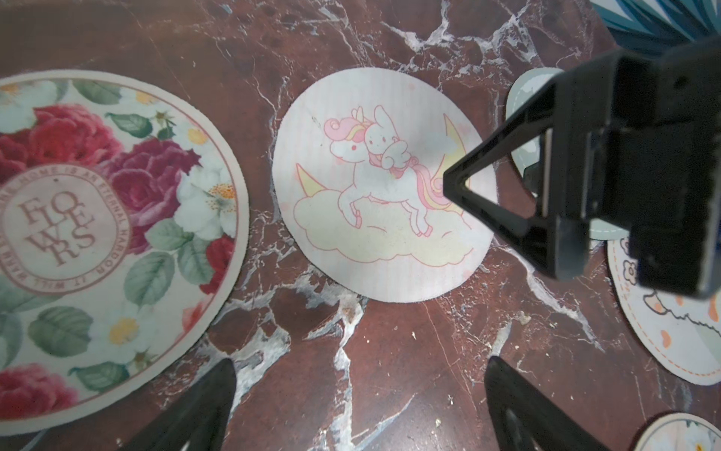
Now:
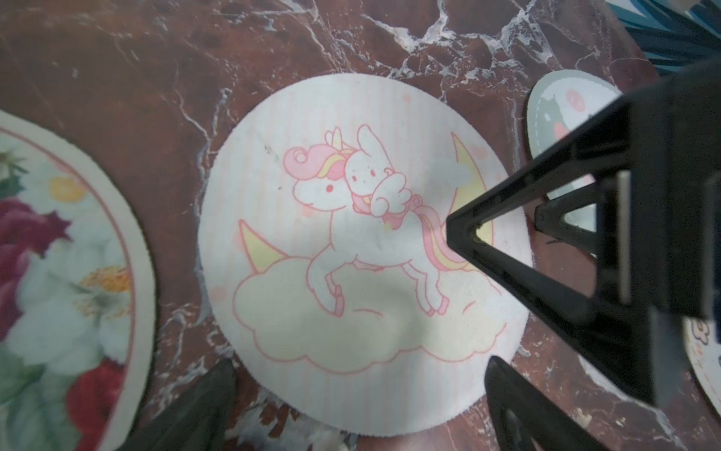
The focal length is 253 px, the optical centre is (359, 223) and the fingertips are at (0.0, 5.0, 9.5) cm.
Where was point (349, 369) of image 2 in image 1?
[364, 260]
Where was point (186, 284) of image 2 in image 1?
[265, 199]
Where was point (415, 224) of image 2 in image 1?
[412, 177]
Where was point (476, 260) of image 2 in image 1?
[462, 203]
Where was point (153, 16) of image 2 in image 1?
[238, 25]
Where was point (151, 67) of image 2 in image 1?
[238, 60]
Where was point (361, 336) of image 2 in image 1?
[372, 242]
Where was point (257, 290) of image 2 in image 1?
[307, 207]
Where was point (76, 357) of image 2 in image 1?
[209, 231]
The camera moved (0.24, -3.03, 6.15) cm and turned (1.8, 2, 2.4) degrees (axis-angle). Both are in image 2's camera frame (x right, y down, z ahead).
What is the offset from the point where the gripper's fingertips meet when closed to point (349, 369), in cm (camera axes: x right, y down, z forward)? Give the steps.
Same point in image 1: (364, 260)
Lens distortion: small
Without the rotation = (364, 260) rotated by (-1.8, -2, -2.4) degrees = (357, 268)
Parallax in y = 268 - 369 = -101 px
Pixels from centre = 268 - 223 = 45 px
Depth = (focal length · move down - pixels from centre · move ahead) / parallax = (253 · (-3.03) - 45 · 6.15) / (-101) = (-766.59 - 276.75) / (-101) = -1043.34 / (-101) = 10.3 cm
Right of the camera ≈ -0.4 cm
Down from the camera ≈ 5.5 cm
From the fingertips = (right, down, depth) - fingertips = (-0.4, 5.5, 10.3) - (0.0, 5.0, 9.5) = (-0.4, 0.5, 0.8) cm
If I closed now, would that point be between the fingertips? yes
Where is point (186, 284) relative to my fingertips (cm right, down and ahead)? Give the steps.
Same point in image 1: (265, 199)
Lens distortion: small, but non-square pixels can throw off triangulation
Estimated depth ≈ 10.3 cm
Right of the camera ≈ -7.1 cm
Down from the camera ≈ 2.3 cm
From the fingertips = (right, down, depth) - fingertips = (-7.1, 2.3, 10.3) - (0.0, 5.0, 9.5) = (-7.1, -2.7, 0.8) cm
If I closed now, would that point be between the fingertips? no
